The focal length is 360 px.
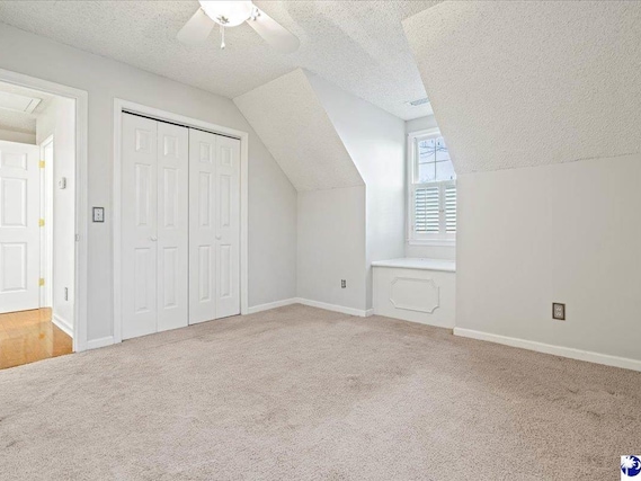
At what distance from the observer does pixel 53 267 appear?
12.8 ft

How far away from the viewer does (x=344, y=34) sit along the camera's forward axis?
2.69m

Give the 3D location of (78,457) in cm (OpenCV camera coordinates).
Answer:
(-103, 92, 156)

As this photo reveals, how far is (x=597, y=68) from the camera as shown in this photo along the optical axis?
2.11 m

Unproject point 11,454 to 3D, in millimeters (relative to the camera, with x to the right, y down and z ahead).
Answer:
(-1330, 924, 1601)

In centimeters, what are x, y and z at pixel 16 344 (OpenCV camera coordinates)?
(-263, 90, 321)

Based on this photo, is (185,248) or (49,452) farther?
(185,248)

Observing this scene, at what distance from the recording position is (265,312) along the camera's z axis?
4278 millimetres

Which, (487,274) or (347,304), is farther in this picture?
(347,304)

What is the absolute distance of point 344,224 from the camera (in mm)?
4257

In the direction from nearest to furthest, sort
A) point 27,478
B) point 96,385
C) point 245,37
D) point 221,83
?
point 27,478
point 96,385
point 245,37
point 221,83

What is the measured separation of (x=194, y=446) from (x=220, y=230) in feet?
8.63

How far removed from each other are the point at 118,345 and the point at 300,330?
156 cm

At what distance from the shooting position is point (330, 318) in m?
3.97

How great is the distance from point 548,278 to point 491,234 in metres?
0.56

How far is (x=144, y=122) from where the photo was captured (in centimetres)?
339

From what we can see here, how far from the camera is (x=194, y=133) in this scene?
3.75m

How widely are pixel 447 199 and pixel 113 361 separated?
12.5 feet

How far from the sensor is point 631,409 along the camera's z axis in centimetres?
185

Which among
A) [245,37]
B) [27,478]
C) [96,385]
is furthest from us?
[245,37]

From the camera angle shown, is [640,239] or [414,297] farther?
[414,297]

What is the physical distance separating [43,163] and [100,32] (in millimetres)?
2609

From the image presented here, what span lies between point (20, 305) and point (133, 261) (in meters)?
2.29
